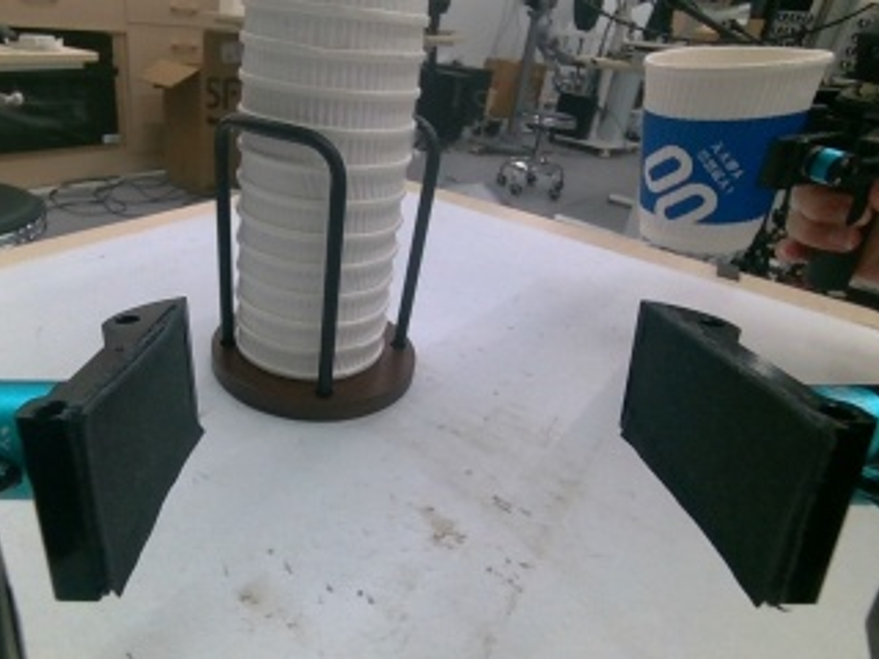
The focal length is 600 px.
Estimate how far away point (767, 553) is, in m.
0.07
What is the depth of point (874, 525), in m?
0.26
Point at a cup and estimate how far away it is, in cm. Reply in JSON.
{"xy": [726, 91], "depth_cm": 26.7}
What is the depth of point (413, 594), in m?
0.20
